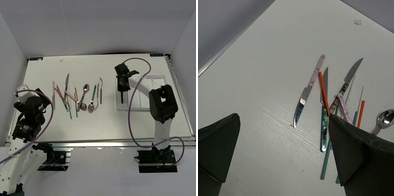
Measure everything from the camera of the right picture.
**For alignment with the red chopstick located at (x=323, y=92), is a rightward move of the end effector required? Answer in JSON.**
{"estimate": true}

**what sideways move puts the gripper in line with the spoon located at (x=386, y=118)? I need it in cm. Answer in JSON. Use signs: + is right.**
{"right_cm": 26.2}

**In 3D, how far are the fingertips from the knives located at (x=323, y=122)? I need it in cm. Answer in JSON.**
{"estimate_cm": 27.0}

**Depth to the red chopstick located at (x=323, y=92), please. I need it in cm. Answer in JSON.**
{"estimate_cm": 42.6}

